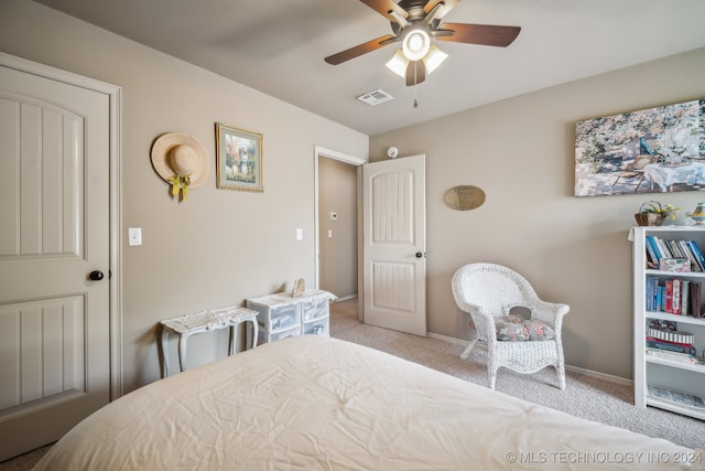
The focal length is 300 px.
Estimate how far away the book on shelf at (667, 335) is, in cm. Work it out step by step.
Opposite edges: (646, 332), (694, 339)
Actual size ≈ 33.4 cm
Size in the image = √((694 - 646)² + (339 - 332)²) = 49 px
Depth = focal length × actual size / size in the image = 300 × 33.4 / 49 = 204.5 cm
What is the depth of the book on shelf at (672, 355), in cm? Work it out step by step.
Opposite edges: (646, 352), (698, 361)
Actual size ≈ 35.7 cm
Size in the image = √((698 - 646)² + (361 - 352)²) = 53 px
Depth = focal length × actual size / size in the image = 300 × 35.7 / 53 = 202.1 cm
